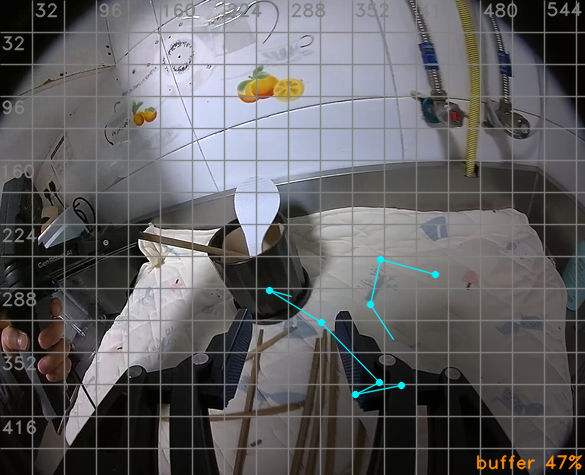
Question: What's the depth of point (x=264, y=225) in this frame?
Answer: 28.8 centimetres or so.

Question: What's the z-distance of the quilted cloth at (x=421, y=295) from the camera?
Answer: Roughly 25.5 centimetres from the viewpoint.

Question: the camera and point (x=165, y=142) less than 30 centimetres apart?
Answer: No.

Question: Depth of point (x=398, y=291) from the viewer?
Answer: Roughly 27.1 centimetres from the viewpoint.

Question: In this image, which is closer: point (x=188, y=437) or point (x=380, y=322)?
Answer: Point (x=188, y=437), by the look of it.

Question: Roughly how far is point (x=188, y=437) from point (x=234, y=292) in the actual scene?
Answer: Straight line: 23.4 centimetres.

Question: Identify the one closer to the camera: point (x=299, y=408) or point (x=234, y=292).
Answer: Point (x=299, y=408) is nearer.

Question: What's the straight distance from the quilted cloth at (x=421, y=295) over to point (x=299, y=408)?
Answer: Close to 20.2 centimetres.

